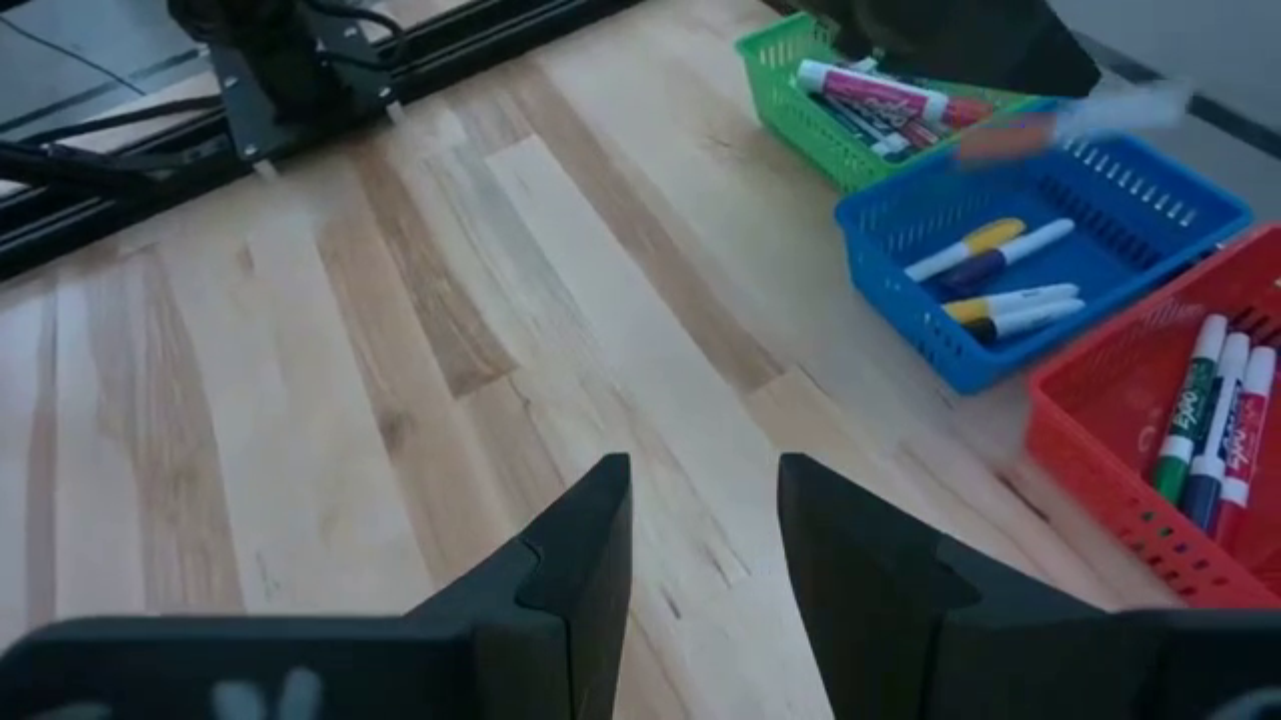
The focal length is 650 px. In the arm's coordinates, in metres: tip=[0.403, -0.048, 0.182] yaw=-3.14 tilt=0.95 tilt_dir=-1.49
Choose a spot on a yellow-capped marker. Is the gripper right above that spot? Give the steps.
Yellow-capped marker: pixel (1007, 229)
Where the gripper would land: (721, 666)
Gap right in the image: about 0.173 m
Gap up in the image: about 0.218 m
Image right, in the arm's axes = (cos(yaw), sin(yaw)) = (cos(-3.14), sin(-3.14)) = (-1.000, -0.002)
Image up, in the arm's axes = (-sin(yaw), cos(yaw)) = (0.002, -1.000)
Move = gap right * image right + gap up * image up = 0.173 * (-1.000, -0.002) + 0.218 * (0.002, -1.000) = (-0.173, -0.218) m
New position = tip + move = (0.403, -0.048) + (-0.173, -0.218) = (0.230, -0.266) m
Length of the move = sqrt((-0.173)^2 + (-0.218)^2) = 0.278 m
Lined up (within 0.02 m)? 0.278 >= 0.02, so no
